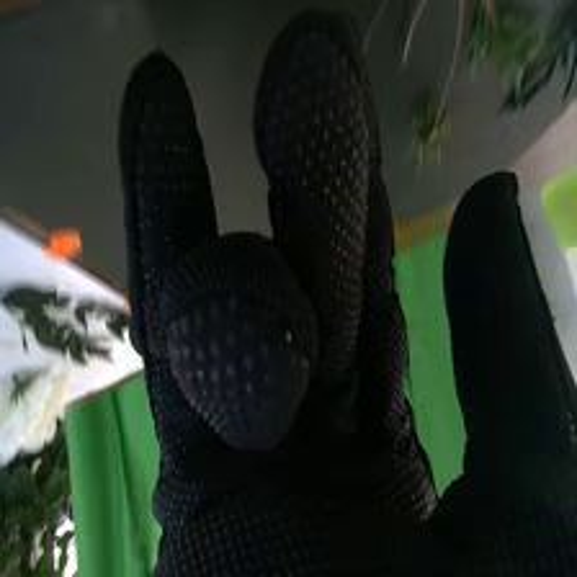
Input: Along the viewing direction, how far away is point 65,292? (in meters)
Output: 0.195m
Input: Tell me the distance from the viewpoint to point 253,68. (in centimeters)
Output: 13.8cm
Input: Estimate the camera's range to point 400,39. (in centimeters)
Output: 15.2cm
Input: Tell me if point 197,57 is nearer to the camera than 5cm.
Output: no
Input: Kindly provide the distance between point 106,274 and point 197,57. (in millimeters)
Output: 124mm
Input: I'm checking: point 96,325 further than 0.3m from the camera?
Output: no
